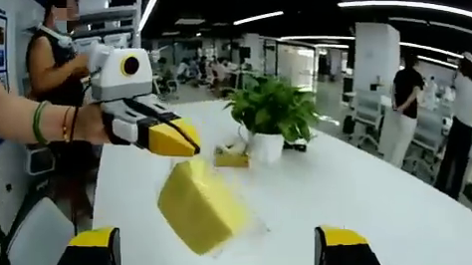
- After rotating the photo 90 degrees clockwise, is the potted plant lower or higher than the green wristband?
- Lower
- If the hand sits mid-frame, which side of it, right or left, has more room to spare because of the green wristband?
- Right
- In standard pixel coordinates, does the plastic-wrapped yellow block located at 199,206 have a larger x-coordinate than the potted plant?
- No
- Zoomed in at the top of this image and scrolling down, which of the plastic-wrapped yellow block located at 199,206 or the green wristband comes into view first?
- The green wristband
